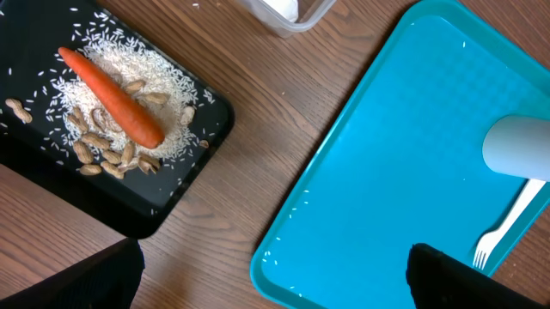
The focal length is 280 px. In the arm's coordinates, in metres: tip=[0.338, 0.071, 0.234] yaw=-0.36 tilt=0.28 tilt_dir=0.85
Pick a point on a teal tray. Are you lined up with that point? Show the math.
Teal tray: pixel (398, 188)
Spot straight below the gripper: (255, 143)
Gap right in the image ≈ 0.180 m
Gap up in the image ≈ -0.056 m
Image right, in the arm's axes = (cos(yaw), sin(yaw)) = (cos(-0.36), sin(-0.36)) = (0.936, -0.352)
Image up, in the arm's axes = (-sin(yaw), cos(yaw)) = (0.352, 0.936)
Move = gap right · image right + gap up · image up = 0.180 · (0.936, -0.352) + (-0.056) · (0.352, 0.936) = (0.149, -0.116) m
Goal = tip + move = (0.338, 0.071) + (0.149, -0.116) = (0.487, -0.045) m
Distance to move = √(0.149² + (-0.116)²) = 0.189 m
Lined up (within 0.02 m)? 0.189 ≥ 0.02, so no
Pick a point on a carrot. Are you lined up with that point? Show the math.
Carrot: pixel (132, 118)
Spot straight below the gripper: (255, 143)
Gap right in the image ≈ -0.124 m
Gap up in the image ≈ 0.031 m
Image right, in the arm's axes = (cos(yaw), sin(yaw)) = (cos(-0.36), sin(-0.36)) = (0.936, -0.352)
Image up, in the arm's axes = (-sin(yaw), cos(yaw)) = (0.352, 0.936)
Move = gap right · image right + gap up · image up = -0.124 · (0.936, -0.352) + 0.031 · (0.352, 0.936) = (-0.105, 0.073) m
Goal = tip + move = (0.338, 0.071) + (-0.105, 0.073) = (0.233, 0.144) m
Distance to move = √((-0.105)² + 0.073²) = 0.128 m
Lined up (within 0.02 m)? 0.128 ≥ 0.02, so no
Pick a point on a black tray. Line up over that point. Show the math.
Black tray: pixel (131, 202)
Spot straight below the gripper: (255, 143)
Gap right in the image ≈ -0.148 m
Gap up in the image ≈ -0.071 m
Image right, in the arm's axes = (cos(yaw), sin(yaw)) = (cos(-0.36), sin(-0.36)) = (0.936, -0.352)
Image up, in the arm's axes = (-sin(yaw), cos(yaw)) = (0.352, 0.936)
Move = gap right · image right + gap up · image up = -0.148 · (0.936, -0.352) + (-0.071) · (0.352, 0.936) = (-0.164, -0.014) m
Goal = tip + move = (0.338, 0.071) + (-0.164, -0.014) = (0.174, 0.057) m
Distance to move = √((-0.164)² + (-0.014)²) = 0.165 m
Lined up already (within 0.02 m)? 0.165 ≥ 0.02, so no
